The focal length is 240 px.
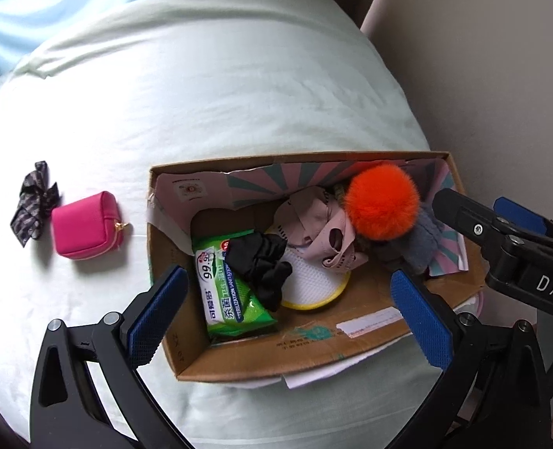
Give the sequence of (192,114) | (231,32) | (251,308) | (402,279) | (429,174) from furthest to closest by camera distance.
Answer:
(231,32) > (192,114) > (429,174) > (251,308) > (402,279)

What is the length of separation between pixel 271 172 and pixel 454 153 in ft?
1.518

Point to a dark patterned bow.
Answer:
[34, 203]

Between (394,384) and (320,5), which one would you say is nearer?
(394,384)

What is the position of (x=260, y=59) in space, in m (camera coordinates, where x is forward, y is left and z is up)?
(0.330, 0.030, 0.272)

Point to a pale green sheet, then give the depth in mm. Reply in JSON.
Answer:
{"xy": [212, 89], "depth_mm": 306}

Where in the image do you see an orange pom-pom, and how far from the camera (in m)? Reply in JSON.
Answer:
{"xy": [382, 203], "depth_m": 0.191}

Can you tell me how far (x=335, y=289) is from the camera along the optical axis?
248 mm

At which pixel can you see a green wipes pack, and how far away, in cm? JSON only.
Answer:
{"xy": [232, 288], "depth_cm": 20.9}

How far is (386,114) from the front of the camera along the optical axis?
13.12 inches

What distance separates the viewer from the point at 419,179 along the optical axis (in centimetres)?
25.0

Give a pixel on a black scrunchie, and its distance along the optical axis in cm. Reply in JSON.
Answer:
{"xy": [262, 261], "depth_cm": 21.0}

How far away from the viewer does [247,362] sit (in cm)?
17.5

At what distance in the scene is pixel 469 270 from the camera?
0.195 metres

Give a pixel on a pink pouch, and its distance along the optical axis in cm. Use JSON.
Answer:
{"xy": [87, 226], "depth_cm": 21.7}

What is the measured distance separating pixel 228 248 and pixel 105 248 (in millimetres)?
156

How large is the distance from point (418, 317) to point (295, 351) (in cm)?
13.4

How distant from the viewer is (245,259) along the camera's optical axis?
212 mm

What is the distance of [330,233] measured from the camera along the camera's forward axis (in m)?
0.219

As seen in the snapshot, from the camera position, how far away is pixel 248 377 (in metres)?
0.152

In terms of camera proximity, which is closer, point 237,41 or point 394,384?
point 394,384

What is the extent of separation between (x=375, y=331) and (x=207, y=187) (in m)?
0.196

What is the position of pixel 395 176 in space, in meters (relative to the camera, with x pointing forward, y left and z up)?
(0.195, -0.108, 0.042)
